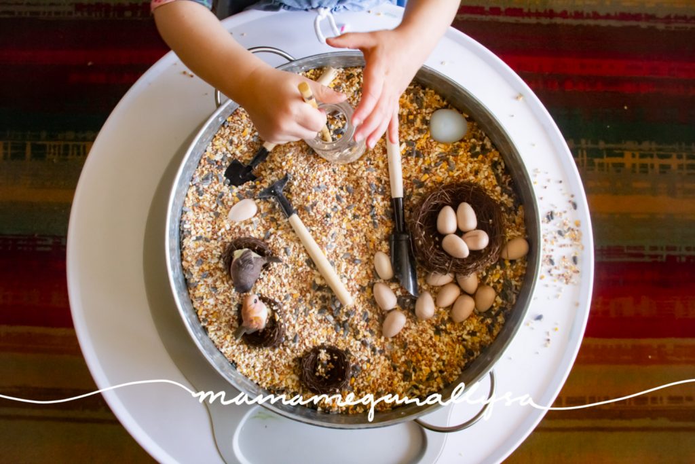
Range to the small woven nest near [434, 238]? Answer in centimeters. 77.1 cm
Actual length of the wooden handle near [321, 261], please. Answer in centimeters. 10.9 cm
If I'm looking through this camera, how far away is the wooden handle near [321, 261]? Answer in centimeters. 75.3 cm
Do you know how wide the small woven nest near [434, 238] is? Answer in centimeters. 9.5 cm
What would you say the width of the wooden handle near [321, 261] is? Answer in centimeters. 1.3 cm
